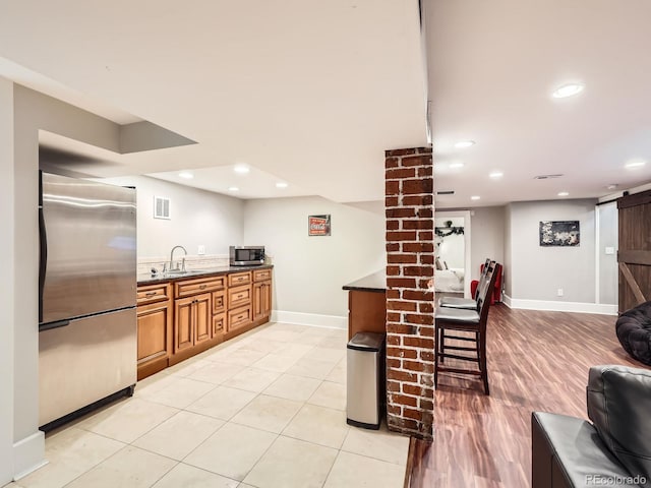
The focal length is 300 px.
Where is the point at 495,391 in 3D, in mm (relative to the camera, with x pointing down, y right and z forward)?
(1311, 1510, 2688)

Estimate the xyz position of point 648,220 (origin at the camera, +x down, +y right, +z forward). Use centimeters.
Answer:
(-35, 468, 439)

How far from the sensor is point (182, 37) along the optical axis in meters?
0.92

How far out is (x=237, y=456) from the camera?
6.11ft

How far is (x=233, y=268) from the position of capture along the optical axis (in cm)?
446

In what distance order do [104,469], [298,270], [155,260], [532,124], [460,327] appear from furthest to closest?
[298,270], [155,260], [460,327], [532,124], [104,469]

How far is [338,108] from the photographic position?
140 cm

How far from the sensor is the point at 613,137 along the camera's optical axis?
2516 millimetres

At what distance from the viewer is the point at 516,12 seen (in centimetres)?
115

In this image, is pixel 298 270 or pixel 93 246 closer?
pixel 93 246

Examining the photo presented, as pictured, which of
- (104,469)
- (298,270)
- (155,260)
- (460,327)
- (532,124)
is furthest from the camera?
(298,270)

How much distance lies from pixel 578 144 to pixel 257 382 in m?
3.64

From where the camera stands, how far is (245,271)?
4492mm

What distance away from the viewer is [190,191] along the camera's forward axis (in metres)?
4.44

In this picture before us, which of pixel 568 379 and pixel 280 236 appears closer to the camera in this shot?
pixel 568 379

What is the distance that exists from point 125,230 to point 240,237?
2962 mm

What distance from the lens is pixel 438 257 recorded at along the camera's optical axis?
11.8m

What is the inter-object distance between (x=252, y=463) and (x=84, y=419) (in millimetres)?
1454

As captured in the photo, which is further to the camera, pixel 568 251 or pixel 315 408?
pixel 568 251

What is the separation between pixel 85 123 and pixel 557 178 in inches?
201

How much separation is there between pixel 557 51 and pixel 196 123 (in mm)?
1764

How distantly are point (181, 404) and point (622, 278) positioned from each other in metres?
6.56

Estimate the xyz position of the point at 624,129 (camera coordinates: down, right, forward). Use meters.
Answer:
(-0.88, 2.30, 2.34)
